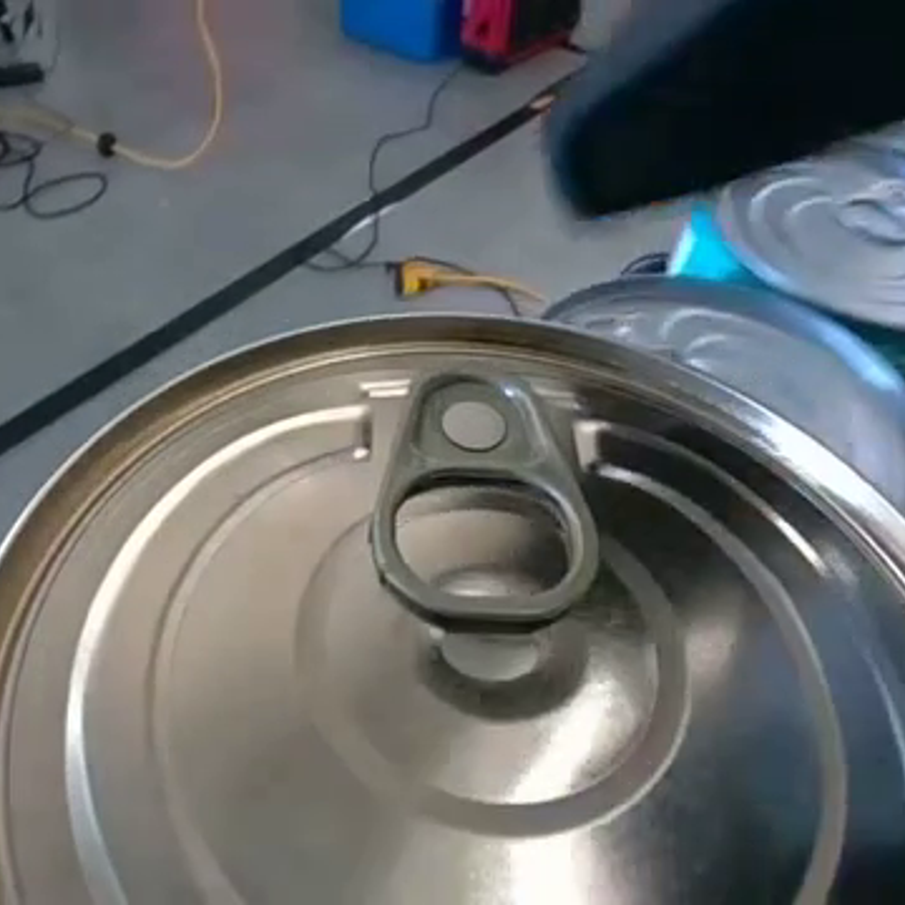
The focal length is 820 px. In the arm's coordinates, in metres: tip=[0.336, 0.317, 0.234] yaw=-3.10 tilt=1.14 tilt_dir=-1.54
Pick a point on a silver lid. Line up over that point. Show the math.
Silver lid: pixel (858, 230)
Going straight down, the gripper lands at: (451, 603)
Error right in the picture ≈ 0.124 m
Error up in the picture ≈ 0.139 m
Picture right, in the arm's axes = (cos(yaw), sin(yaw)) = (cos(-3.10), sin(-3.10)) = (-0.999, -0.042)
Picture up, in the arm's axes = (-sin(yaw), cos(yaw)) = (0.042, -0.999)
Move = error right * picture right + error up * picture up = 0.124 * (-0.999, -0.042) + 0.139 * (0.042, -0.999) = (-0.118, -0.144) m
New position = tip + move = (0.336, 0.317) + (-0.118, -0.144) = (0.218, 0.173) m
Distance to move = sqrt((-0.118)^2 + (-0.144)^2) = 0.186 m
Lined up before the move (within 0.02 m)? 0.186 >= 0.02, so no
